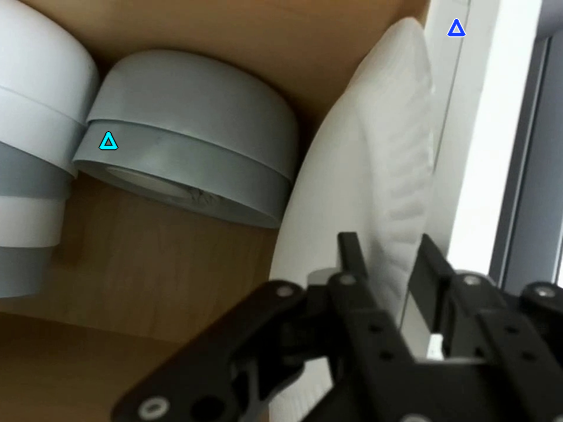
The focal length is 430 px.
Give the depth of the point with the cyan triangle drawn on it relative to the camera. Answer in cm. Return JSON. {"estimate_cm": 32}
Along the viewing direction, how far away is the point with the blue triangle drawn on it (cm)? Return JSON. {"estimate_cm": 19}
